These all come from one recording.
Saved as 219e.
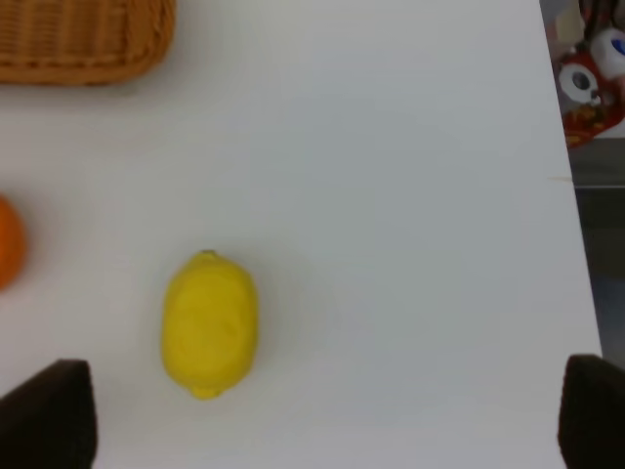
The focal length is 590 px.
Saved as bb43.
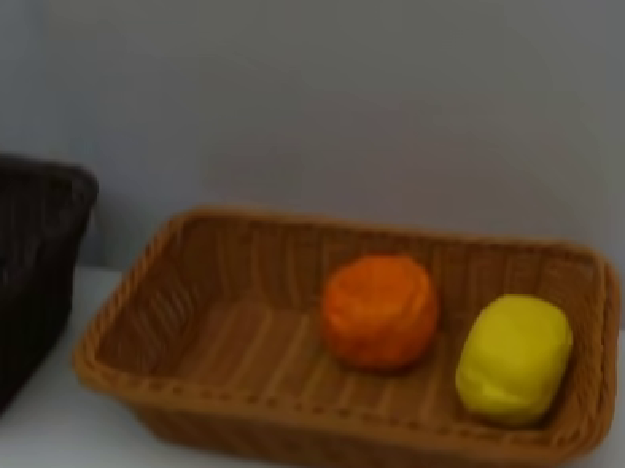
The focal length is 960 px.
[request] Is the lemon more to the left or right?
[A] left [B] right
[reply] [B]
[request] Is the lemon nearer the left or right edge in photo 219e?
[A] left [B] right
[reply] [A]
